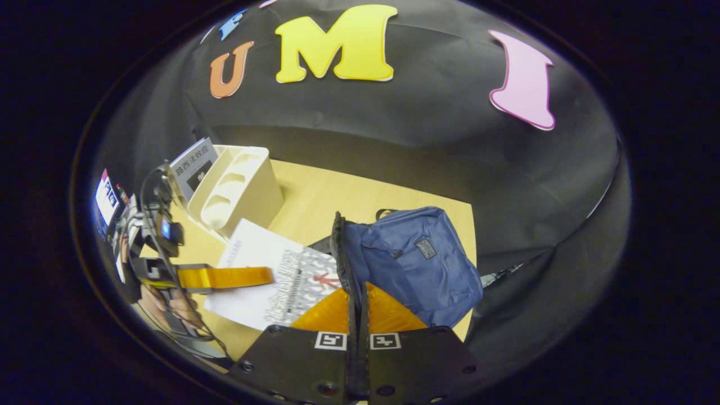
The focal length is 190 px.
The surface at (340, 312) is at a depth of 9.8 cm.
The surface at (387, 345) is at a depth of 6.2 cm.
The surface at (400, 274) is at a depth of 36.7 cm.
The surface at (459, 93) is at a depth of 25.7 cm.
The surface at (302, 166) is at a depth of 65.2 cm.
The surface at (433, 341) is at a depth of 6.0 cm.
